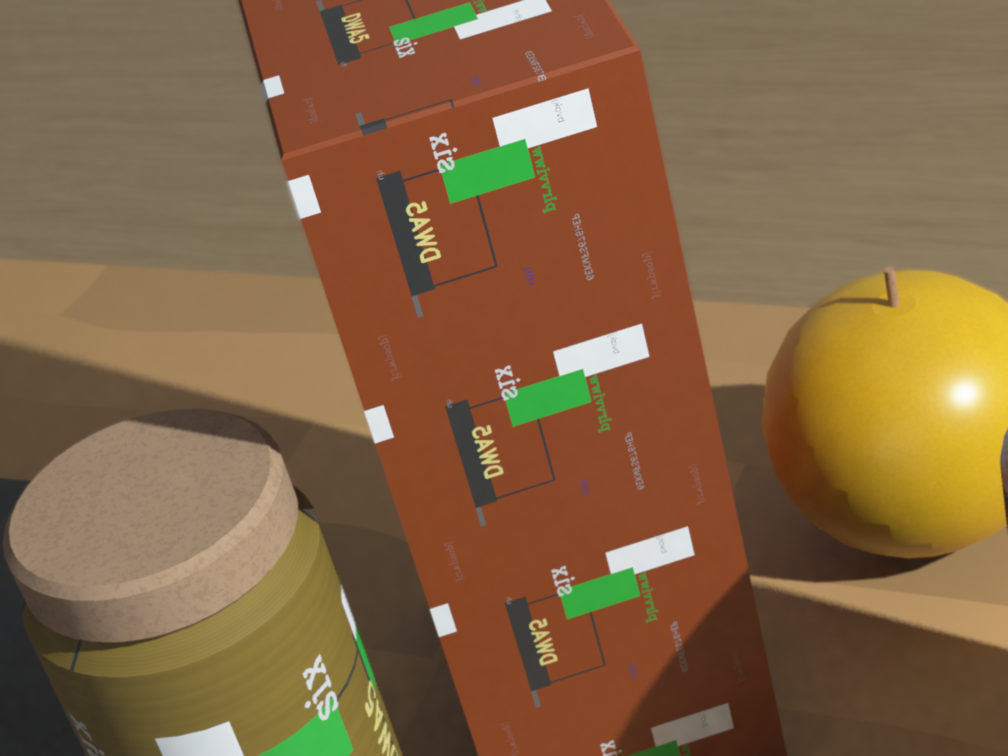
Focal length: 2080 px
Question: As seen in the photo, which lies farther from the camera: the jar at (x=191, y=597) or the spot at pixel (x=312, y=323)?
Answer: spot at pixel (x=312, y=323)

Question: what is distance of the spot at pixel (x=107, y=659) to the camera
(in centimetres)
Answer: 40.7

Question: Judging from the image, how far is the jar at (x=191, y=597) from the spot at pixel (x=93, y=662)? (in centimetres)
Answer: 2.6

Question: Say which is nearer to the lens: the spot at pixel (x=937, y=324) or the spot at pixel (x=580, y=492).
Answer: spot at pixel (x=580, y=492)

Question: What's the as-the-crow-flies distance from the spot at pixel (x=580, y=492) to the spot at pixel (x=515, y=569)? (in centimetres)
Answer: 2.2

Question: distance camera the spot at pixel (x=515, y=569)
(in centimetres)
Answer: 42.9

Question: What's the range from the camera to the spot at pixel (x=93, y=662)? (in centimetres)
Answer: 40.8

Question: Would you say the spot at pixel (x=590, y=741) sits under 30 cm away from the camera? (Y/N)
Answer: N

